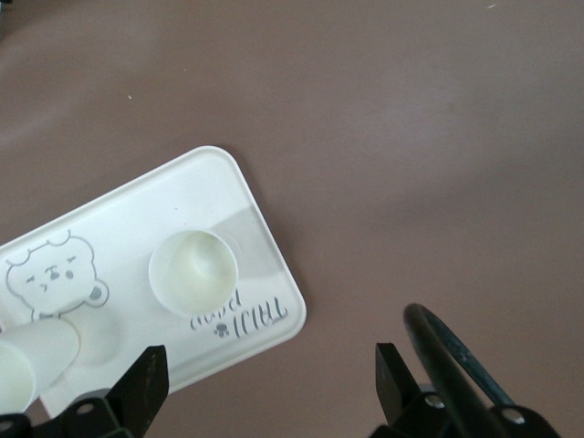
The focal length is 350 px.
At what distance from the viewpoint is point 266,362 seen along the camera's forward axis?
389 mm

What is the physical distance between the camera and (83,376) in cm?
39.0

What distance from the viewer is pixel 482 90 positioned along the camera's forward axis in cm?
36.4

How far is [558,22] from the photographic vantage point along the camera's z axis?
358 mm

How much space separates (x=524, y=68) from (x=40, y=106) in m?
0.509

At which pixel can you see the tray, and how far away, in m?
(247, 202), 0.373 m

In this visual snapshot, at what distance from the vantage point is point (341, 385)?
1.278ft

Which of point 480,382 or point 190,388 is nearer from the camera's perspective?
point 480,382

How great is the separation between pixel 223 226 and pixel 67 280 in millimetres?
184

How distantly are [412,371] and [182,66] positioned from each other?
0.411 meters

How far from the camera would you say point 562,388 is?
386mm

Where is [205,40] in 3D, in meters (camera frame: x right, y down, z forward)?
(-0.092, -0.187, 0.364)

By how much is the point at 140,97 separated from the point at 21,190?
16.5cm

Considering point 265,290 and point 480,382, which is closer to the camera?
point 480,382

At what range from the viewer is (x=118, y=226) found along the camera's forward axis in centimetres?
37.9

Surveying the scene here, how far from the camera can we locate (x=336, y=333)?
0.385 m

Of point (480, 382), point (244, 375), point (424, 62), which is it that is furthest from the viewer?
point (244, 375)

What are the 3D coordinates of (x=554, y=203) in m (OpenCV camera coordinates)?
(0.276, -0.018, 0.372)
